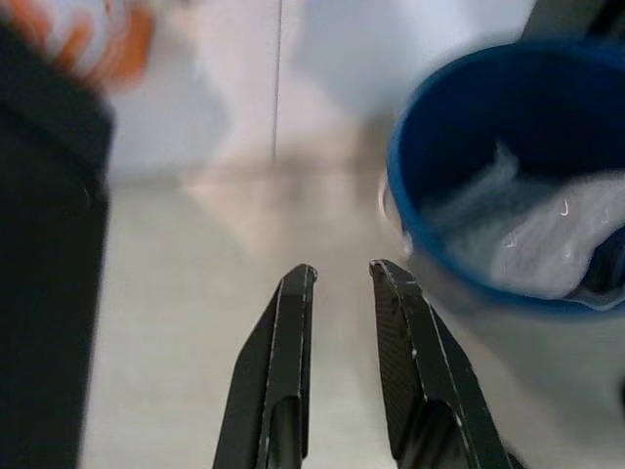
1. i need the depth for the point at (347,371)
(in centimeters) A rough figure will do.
Maybe 61 cm.
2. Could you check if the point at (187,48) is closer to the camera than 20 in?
no
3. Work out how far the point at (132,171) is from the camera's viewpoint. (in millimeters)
Looks like 806 mm.
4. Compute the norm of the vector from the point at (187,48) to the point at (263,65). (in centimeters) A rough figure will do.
approx 19 cm
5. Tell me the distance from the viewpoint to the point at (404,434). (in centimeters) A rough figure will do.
Looks like 7 cm.
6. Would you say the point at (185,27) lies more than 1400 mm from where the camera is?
no
